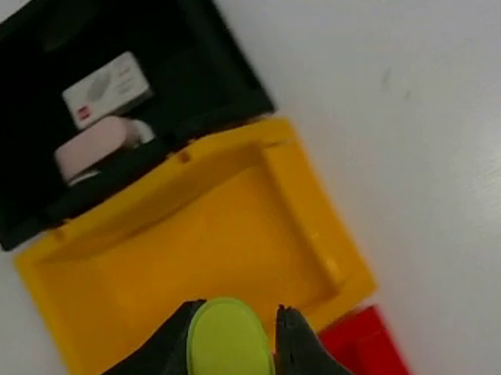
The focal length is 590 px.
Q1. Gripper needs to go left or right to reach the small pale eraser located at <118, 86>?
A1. left

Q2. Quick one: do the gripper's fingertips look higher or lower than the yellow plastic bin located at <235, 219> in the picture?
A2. lower

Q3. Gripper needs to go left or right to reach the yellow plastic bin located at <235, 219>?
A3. left

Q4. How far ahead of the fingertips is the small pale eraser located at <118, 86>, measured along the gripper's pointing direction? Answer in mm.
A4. 252 millimetres

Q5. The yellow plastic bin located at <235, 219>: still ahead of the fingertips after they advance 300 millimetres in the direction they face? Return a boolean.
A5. false

